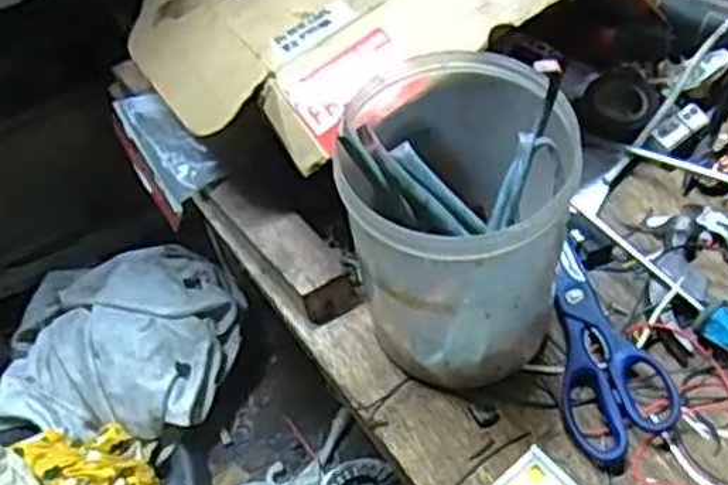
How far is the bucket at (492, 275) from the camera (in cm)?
52.4
